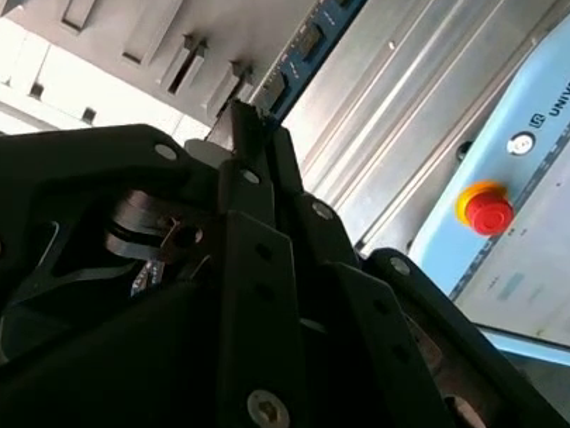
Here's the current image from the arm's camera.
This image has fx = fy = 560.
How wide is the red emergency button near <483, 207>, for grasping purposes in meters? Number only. 0.032
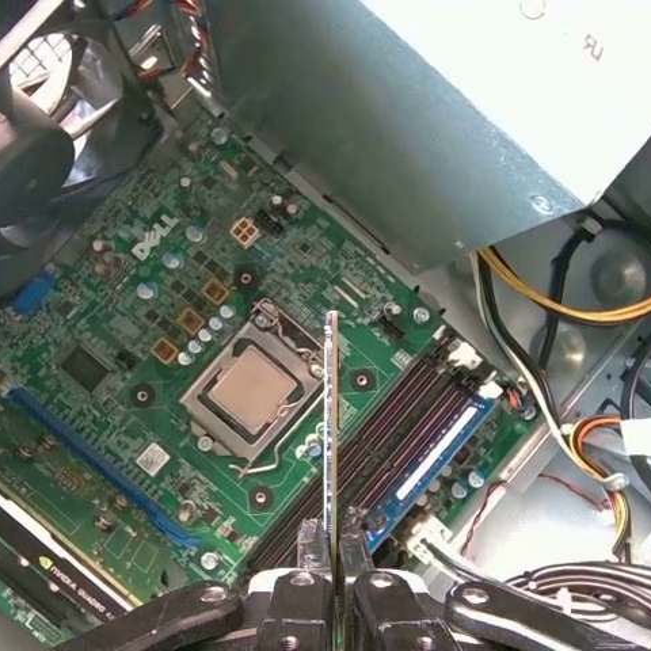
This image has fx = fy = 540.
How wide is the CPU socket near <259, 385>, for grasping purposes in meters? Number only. 0.048
